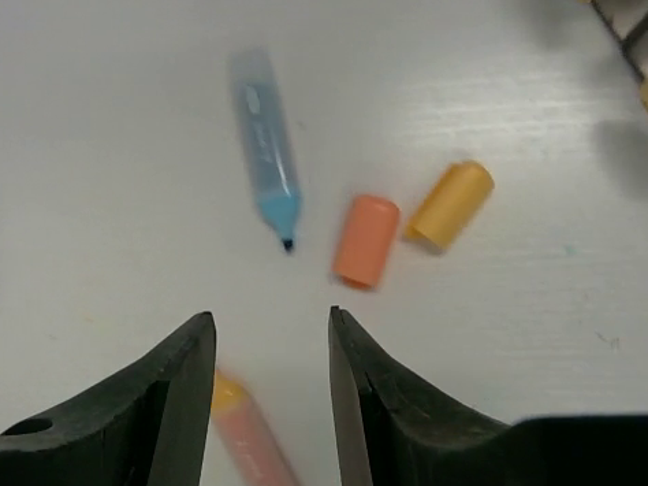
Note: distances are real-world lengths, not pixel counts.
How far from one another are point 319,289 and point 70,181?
0.514ft

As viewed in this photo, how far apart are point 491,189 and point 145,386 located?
0.630 feet

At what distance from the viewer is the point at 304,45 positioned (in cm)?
27.3

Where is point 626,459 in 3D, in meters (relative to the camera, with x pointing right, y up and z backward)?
(0.018, -0.013, -0.033)

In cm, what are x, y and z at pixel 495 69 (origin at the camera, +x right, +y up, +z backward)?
(7.9, 8.0, -25.6)

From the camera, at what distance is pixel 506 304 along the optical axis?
0.254 meters

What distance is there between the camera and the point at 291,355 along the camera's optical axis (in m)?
0.274

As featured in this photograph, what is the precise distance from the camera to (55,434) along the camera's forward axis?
67 millimetres

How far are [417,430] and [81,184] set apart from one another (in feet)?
0.914

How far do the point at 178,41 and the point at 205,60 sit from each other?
0.020 m

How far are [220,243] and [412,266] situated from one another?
9.9 centimetres

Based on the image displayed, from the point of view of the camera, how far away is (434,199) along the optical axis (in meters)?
0.245

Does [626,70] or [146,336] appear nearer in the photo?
[626,70]

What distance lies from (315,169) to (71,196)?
5.61 inches

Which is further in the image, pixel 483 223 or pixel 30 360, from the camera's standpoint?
pixel 30 360

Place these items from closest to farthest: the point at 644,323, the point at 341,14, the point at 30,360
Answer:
the point at 644,323
the point at 341,14
the point at 30,360

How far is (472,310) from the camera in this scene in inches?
10.11

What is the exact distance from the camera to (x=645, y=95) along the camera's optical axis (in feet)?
0.747

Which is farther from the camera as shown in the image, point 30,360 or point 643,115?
point 30,360

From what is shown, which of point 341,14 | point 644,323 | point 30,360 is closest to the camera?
point 644,323

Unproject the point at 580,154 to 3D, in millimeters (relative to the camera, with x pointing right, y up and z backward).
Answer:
(114, 40, -248)

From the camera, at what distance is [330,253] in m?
0.270

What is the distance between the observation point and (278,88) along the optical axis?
10.71 inches
